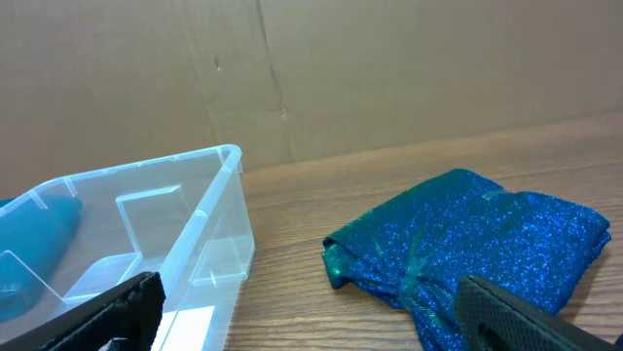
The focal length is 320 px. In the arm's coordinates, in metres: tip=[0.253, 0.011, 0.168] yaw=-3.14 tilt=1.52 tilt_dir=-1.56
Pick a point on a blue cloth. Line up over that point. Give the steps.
Blue cloth: pixel (458, 228)
Going straight down, the gripper lands: below the image
Gap right in the image: about 0.121 m
Gap up in the image: about 0.188 m
Image right, in the arm's axes = (cos(yaw), sin(yaw)) = (cos(-3.14), sin(-3.14)) = (-1.000, -0.002)
Image up, in the arm's axes = (-sin(yaw), cos(yaw)) = (0.002, -1.000)
Move = gap right * image right + gap up * image up = 0.121 * (-1.000, -0.002) + 0.188 * (0.002, -1.000) = (-0.121, -0.188) m
New position = tip + move = (0.253, 0.011) + (-0.121, -0.188) = (0.132, -0.177) m
Length of the move = sqrt((-0.121)^2 + (-0.188)^2) = 0.224 m
Lined up to begin with (within 0.02 m)? 0.224 >= 0.02, so no
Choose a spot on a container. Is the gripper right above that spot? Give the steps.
Container: pixel (115, 222)
Going straight down, the gripper lands: below the image
Gap right in the image: about -0.297 m
Gap up in the image: about 0.278 m
Image right, in the arm's axes = (cos(yaw), sin(yaw)) = (cos(-3.14), sin(-3.14)) = (-1.000, -0.002)
Image up, in the arm's axes = (-sin(yaw), cos(yaw)) = (0.002, -1.000)
Move = gap right * image right + gap up * image up = -0.297 * (-1.000, -0.002) + 0.278 * (0.002, -1.000) = (0.298, -0.277) m
New position = tip + move = (0.253, 0.011) + (0.298, -0.277) = (0.551, -0.266) m
Length of the move = sqrt(0.298^2 + (-0.277)^2) = 0.407 m
Lined up (within 0.02 m)? 0.407 >= 0.02, so no
